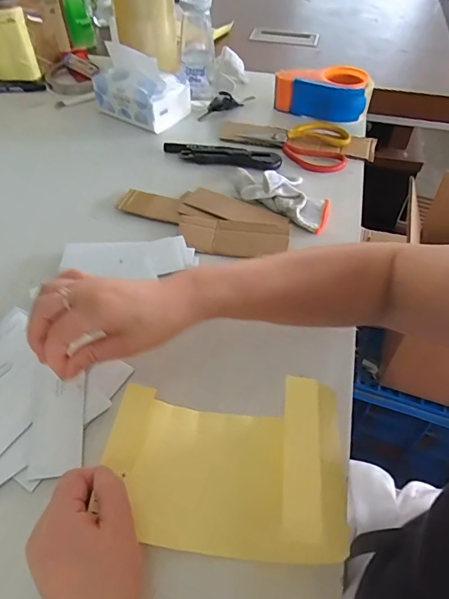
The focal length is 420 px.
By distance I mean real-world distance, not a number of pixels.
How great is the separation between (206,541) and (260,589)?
50 mm

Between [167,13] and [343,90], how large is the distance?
36.7cm

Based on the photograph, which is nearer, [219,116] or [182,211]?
[182,211]

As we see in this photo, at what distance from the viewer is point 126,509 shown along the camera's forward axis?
287mm

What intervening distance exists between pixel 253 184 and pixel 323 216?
0.105 m

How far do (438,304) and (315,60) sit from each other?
819 mm

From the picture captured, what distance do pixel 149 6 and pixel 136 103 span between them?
0.231 m

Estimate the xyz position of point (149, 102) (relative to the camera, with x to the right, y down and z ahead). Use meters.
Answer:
(-0.117, -0.309, 0.669)

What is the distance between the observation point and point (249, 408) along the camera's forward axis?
0.421 meters

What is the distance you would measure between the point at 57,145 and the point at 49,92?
5.80 inches

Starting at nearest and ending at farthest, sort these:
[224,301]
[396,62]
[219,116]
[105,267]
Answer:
1. [224,301]
2. [105,267]
3. [219,116]
4. [396,62]

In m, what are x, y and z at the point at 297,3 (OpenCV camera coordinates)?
(0.197, -0.801, 1.168)

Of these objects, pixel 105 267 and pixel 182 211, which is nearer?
pixel 105 267

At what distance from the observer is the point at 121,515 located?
0.928 ft

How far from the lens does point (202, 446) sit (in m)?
0.368

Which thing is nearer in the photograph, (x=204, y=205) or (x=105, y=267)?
(x=105, y=267)

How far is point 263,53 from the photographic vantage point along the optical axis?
3.251ft

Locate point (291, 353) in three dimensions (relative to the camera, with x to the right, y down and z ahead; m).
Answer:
(0.070, 0.057, 0.445)

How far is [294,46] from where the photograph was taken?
0.968 metres

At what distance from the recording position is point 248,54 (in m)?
1.000

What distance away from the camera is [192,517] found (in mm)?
332

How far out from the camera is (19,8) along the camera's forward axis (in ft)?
2.344

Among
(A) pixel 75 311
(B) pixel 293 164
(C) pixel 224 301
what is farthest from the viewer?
(B) pixel 293 164
